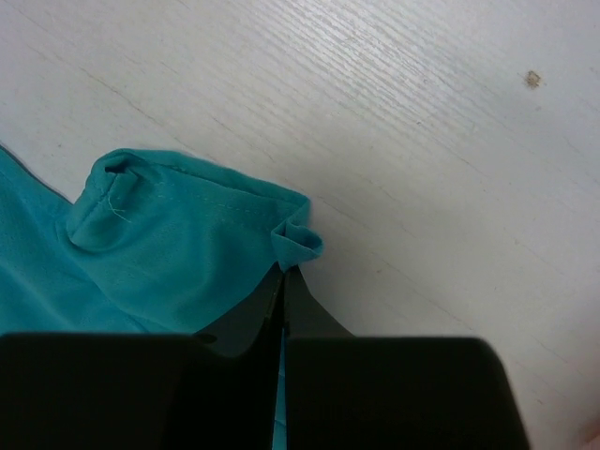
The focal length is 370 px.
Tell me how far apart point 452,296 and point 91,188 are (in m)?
0.16

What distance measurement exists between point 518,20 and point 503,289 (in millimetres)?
108

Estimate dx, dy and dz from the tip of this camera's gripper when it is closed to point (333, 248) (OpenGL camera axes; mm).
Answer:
(21, 8, -14)

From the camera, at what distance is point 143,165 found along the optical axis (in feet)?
0.51

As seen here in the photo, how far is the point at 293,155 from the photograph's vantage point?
0.15 meters

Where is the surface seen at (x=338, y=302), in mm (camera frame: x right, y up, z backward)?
(18, -33, -171)

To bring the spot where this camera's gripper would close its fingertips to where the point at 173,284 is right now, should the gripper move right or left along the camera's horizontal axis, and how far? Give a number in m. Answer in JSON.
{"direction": "left", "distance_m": 0.050}

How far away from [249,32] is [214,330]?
4.61 inches

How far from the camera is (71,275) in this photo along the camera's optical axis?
169mm

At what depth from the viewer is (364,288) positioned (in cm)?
16.8

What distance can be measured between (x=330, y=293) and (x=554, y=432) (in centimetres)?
13.2

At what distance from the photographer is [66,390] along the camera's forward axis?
0.03m

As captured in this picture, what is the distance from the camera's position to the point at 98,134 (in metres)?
0.16

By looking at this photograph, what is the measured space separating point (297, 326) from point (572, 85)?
14.0 cm

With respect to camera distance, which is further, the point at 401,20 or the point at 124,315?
the point at 124,315

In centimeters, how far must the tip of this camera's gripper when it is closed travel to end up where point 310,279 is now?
2.3

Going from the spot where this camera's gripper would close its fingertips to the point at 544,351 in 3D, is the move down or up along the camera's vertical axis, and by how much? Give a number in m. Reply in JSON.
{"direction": "down", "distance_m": 0.039}

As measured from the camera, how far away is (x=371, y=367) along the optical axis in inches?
1.25

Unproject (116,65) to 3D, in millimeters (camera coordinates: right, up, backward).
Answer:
(-76, 69, -150)

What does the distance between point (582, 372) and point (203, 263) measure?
0.18 meters

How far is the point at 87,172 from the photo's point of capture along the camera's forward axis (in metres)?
0.16

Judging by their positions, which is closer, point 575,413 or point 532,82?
point 532,82

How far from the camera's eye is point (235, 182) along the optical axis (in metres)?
0.16

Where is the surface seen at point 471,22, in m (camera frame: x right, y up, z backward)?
(0.064, 0.077, -0.135)
